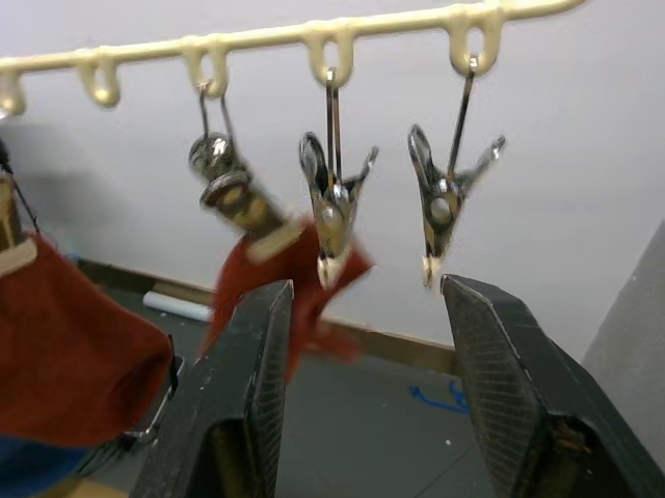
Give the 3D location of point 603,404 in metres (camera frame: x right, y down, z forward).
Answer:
(0.043, 0.025, 0.063)

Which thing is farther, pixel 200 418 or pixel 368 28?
pixel 368 28

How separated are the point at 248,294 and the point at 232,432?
1.38 inches

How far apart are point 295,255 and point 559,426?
20.0 centimetres

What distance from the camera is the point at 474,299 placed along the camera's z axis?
0.279ft

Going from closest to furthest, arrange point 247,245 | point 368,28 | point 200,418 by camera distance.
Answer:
point 200,418 < point 368,28 < point 247,245

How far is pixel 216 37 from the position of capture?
0.16m

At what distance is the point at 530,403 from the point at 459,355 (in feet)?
0.11

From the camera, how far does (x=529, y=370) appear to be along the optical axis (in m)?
0.07

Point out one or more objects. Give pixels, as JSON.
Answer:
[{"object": "empty clips", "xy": [442, 203]}]

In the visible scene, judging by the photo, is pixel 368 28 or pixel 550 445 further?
pixel 368 28

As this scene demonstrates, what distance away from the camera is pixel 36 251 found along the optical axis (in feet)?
0.75

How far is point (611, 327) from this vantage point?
0.83 m

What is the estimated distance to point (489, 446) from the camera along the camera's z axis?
7.6 cm

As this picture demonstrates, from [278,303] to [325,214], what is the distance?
0.435 ft

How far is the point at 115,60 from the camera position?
0.17 m

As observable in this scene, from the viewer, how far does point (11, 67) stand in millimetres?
191

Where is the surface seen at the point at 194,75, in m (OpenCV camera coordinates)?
(-0.059, -0.074, 0.174)
